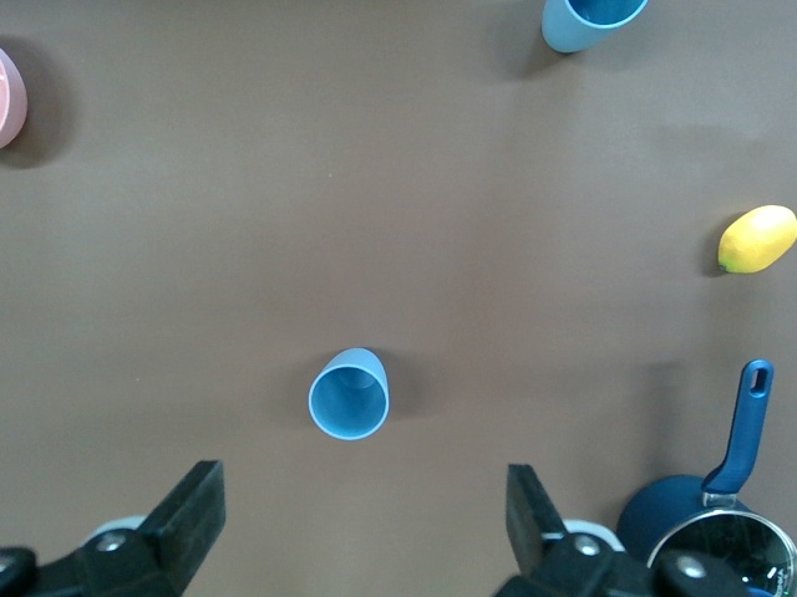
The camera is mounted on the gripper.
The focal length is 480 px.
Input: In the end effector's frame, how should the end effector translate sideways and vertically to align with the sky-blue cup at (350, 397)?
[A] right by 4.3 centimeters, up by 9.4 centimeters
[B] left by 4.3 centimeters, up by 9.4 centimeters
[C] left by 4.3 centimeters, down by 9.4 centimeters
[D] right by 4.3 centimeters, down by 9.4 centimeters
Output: [C]
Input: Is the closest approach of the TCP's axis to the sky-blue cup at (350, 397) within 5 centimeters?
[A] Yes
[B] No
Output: [B]
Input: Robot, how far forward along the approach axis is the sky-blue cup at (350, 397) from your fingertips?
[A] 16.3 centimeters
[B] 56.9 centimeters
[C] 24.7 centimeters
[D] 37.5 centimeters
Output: [D]
